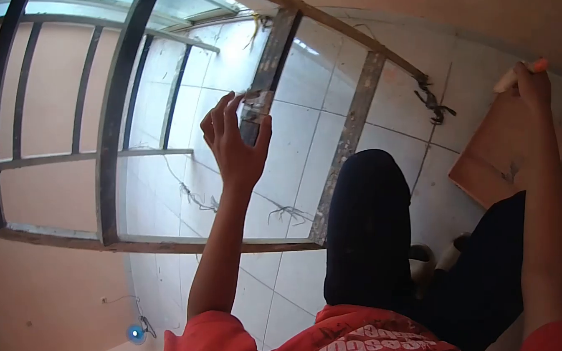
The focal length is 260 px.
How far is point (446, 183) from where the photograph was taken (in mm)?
657

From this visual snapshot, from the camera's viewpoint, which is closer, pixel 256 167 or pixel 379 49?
pixel 256 167

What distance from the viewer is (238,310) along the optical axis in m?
1.24

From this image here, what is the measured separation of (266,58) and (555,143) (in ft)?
1.69

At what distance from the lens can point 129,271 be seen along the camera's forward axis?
2.29 m

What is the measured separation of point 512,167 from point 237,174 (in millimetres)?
718

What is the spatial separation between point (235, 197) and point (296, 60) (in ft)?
2.39

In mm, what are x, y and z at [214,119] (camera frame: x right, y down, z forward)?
(-112, -92, 410)

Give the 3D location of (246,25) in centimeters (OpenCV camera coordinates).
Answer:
(-20.5, -74.1, 111.5)

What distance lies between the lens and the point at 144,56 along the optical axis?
84.1 cm

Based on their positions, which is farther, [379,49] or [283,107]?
[283,107]

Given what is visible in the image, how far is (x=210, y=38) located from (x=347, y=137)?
3.772ft

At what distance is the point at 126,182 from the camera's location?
7.108 ft

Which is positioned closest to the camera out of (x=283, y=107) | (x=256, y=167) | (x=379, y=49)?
(x=256, y=167)

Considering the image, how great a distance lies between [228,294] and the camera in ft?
1.42

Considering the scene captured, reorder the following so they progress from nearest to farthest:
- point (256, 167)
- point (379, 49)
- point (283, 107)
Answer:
point (256, 167)
point (379, 49)
point (283, 107)

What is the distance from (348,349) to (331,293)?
25.4cm

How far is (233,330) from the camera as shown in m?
0.35

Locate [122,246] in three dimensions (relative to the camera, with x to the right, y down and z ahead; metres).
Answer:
(-0.301, 0.120, 0.399)

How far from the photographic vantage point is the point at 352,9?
0.75 meters

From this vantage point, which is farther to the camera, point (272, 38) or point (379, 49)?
point (379, 49)

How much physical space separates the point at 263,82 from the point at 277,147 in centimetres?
59.1

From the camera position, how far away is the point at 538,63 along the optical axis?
0.764 feet
